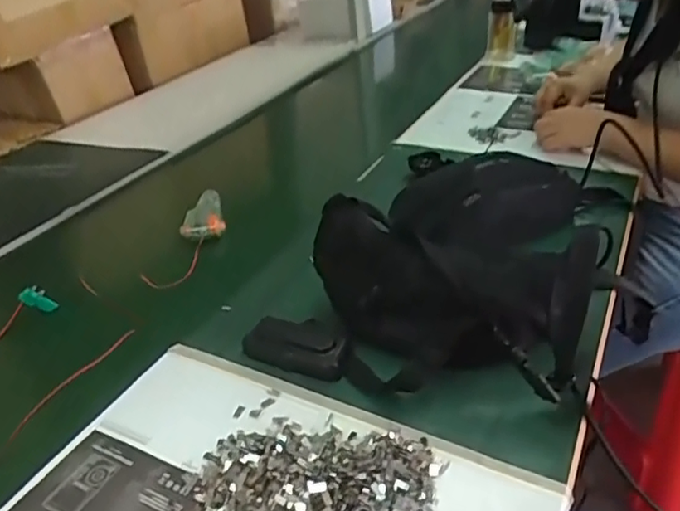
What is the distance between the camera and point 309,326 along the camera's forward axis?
61.5 cm

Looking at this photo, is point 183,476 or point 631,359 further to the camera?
point 631,359

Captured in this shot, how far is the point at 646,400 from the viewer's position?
1401 millimetres

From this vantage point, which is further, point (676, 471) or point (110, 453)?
point (676, 471)

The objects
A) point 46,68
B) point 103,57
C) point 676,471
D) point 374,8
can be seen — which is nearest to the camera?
point 676,471

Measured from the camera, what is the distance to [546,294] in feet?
1.809

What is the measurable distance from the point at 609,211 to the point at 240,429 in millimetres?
573

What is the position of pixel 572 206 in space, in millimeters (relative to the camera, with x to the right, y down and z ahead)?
(301, -64, 765)

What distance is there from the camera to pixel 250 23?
2.061 m

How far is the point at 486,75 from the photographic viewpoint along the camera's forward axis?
143.8 centimetres

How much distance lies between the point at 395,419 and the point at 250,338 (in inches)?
6.89

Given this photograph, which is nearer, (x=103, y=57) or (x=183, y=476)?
(x=183, y=476)

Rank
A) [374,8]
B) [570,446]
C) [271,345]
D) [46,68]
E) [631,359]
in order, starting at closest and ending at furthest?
[570,446] < [271,345] < [631,359] < [46,68] < [374,8]

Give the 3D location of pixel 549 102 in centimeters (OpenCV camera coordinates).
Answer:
(37.7, -27.5, 106.2)

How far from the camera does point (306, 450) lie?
19.29 inches

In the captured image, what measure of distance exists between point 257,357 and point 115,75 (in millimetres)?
1290

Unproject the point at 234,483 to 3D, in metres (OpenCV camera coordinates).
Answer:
(-0.084, 0.181, 0.470)

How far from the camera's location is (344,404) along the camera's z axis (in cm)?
54.2

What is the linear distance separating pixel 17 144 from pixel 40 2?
318 mm

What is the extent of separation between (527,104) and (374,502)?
957 mm

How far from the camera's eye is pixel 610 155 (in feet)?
2.925

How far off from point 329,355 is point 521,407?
18.1 cm

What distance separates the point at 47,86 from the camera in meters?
1.451
